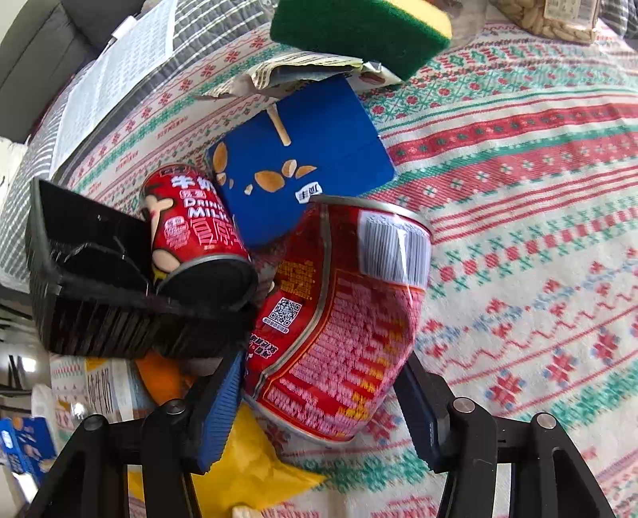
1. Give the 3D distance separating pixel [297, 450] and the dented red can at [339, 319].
Approximately 85 millimeters
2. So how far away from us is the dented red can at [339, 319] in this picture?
Approximately 87 millimeters
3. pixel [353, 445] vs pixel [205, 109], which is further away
Pixel [205, 109]
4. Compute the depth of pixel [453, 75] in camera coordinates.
Approximately 123 millimeters
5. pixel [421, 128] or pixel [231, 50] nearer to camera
Pixel [421, 128]
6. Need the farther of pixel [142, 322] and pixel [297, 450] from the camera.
Pixel [297, 450]
